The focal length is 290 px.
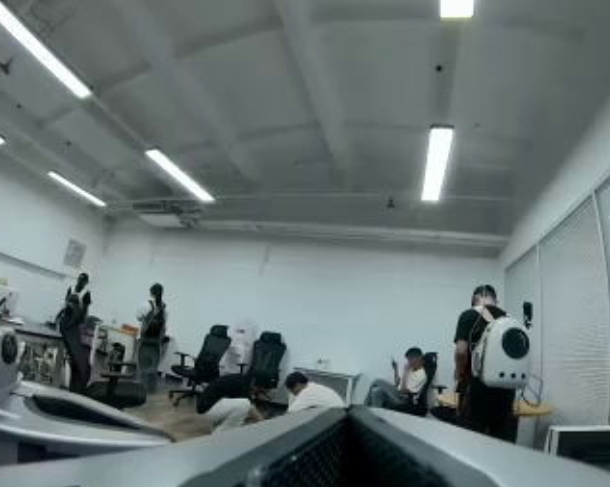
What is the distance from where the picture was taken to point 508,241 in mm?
3183

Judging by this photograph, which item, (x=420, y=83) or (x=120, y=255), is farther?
(x=120, y=255)

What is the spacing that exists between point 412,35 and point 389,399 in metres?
3.740

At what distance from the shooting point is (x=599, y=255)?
139.0 centimetres

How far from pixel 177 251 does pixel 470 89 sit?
496.3cm

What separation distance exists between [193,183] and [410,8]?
2.958 m

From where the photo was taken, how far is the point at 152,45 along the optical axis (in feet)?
8.363

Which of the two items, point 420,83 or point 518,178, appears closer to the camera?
point 420,83

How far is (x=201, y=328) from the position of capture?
4426 millimetres

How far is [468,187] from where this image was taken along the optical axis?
3638 millimetres

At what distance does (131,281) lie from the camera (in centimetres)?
515.2

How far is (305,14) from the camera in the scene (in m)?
2.188

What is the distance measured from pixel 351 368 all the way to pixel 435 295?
1497mm

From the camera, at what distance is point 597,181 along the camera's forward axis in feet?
4.706

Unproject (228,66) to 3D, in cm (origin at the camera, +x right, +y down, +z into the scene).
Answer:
(-85.3, -187.7, 288.5)

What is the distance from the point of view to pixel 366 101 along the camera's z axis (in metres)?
2.951

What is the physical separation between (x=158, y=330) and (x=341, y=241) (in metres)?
3.030

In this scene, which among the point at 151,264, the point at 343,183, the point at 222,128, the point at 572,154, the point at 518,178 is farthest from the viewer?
the point at 151,264

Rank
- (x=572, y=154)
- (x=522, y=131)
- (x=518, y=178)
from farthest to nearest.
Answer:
(x=518, y=178) > (x=522, y=131) > (x=572, y=154)

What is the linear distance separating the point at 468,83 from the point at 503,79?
0.328m

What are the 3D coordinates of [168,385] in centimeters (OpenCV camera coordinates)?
(-207.6, 206.2, 393.2)

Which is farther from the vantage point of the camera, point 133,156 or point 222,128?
point 133,156

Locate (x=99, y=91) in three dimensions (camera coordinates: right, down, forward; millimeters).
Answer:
(-2730, -1990, 3308)
